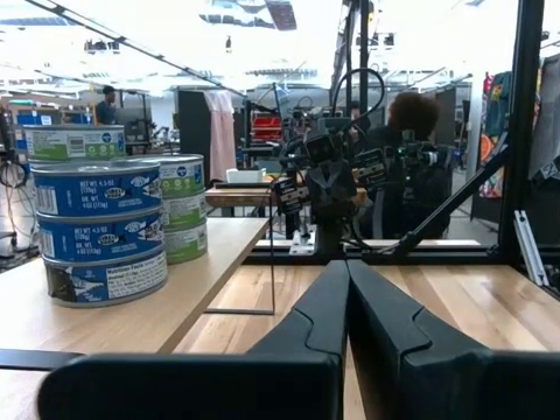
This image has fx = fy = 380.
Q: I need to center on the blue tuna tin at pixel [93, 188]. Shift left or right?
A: Left.
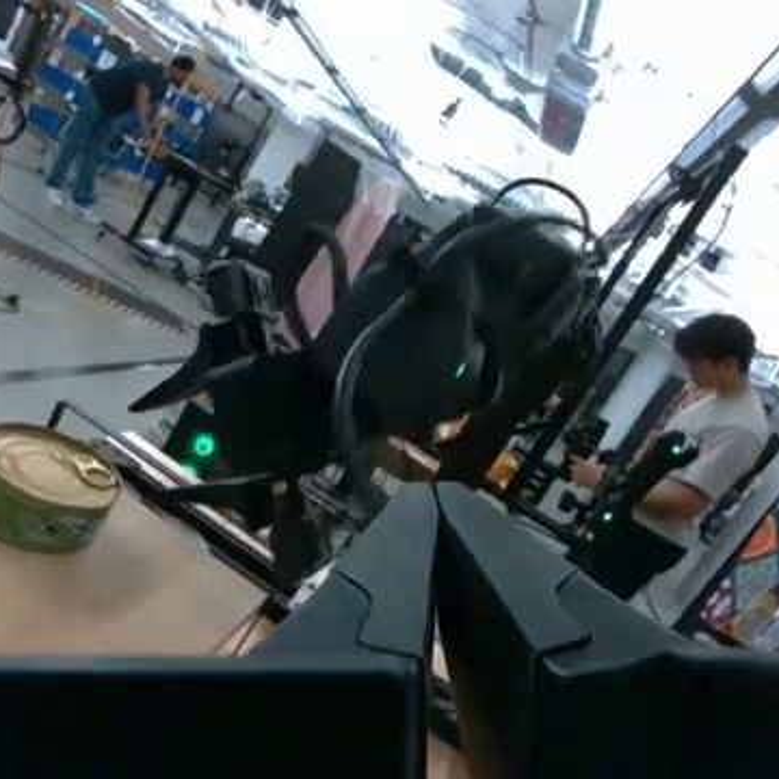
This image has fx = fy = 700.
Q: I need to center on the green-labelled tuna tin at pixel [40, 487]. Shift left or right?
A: Left.
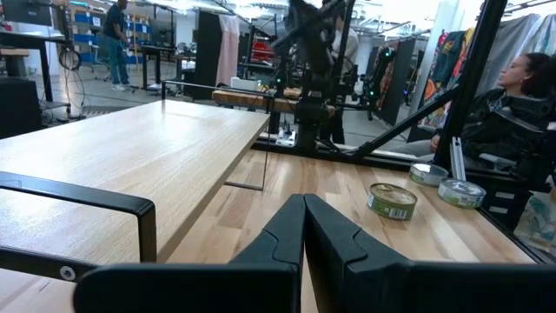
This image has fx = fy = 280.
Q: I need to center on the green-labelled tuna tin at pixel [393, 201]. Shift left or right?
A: Right.
